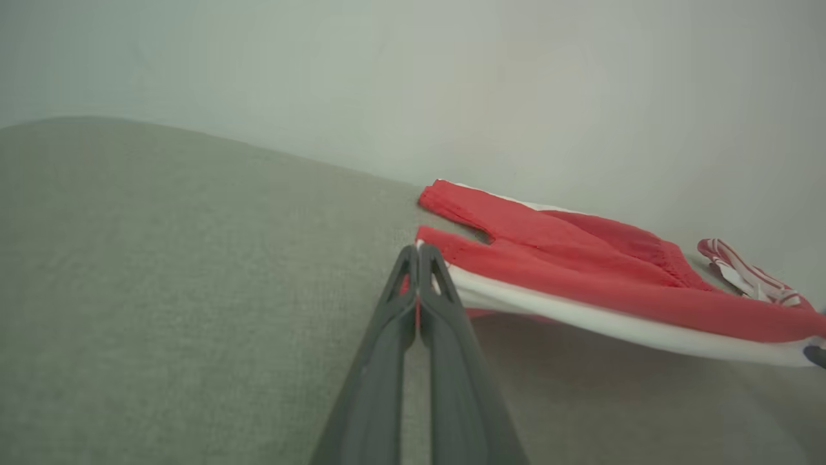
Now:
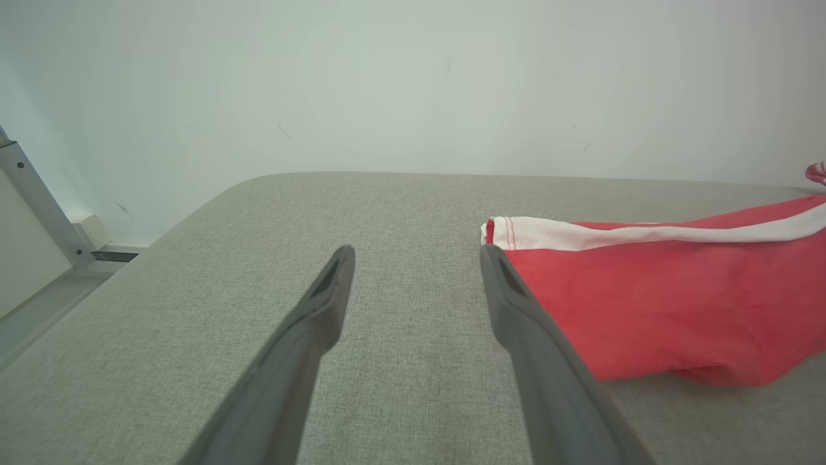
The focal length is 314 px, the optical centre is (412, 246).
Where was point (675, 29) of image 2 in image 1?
[617, 77]
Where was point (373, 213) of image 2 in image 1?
[238, 228]
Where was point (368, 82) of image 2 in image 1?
[277, 32]
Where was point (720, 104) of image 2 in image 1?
[634, 161]
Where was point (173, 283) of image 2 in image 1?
out of view
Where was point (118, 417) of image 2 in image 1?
out of view
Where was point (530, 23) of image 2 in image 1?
[484, 23]
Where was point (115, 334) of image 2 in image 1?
out of view
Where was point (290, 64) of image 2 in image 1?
out of view
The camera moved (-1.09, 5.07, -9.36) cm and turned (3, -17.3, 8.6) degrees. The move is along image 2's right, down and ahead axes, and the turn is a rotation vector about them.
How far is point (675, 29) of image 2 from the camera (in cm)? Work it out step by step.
Same point in image 1: (617, 77)
Lens distortion: too large to triangulate
Depth ≈ 48.8 cm
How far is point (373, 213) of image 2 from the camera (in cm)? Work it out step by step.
Same point in image 1: (238, 228)
Lens distortion: small
With the camera's turn undone = (238, 228) rotated by (-3, 17.3, -8.6) degrees = (347, 262)
Disparity in y = 262 − 213 = 49 px
Pixels from centre = 262 − 246 = 16 px
Depth = (focal length × move down − pixels from centre × move ahead) / disparity = (314 × 5.07 − 16 × (-9.36)) / 49 = (1591.98 − (-149.76)) / 49 = 1741.74 / 49 = 35.5 cm
